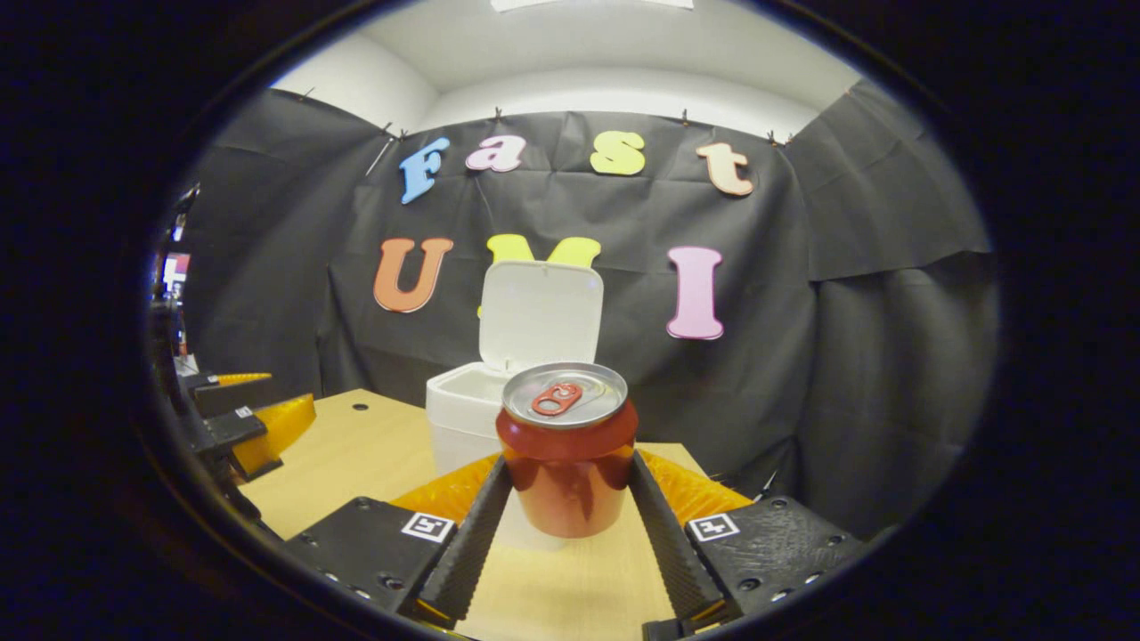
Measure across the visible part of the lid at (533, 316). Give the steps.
True span ≈ 19.3 cm
Edges: (482, 313), (599, 321)
Apparent span = √((599 - 482)² + (321 - 313)²) = 117 px
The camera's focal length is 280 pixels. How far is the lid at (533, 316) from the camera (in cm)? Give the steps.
Distance from the camera = focal length · true span / apparent span = 280 · 19.3 / 117 = 46.2 cm
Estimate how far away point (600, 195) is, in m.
0.828
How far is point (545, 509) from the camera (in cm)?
11.0
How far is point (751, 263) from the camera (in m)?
0.722
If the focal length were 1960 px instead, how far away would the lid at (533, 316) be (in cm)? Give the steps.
Distance from the camera = focal length · true span / apparent span = 1960 · 19.3 / 117 = 323.3 cm
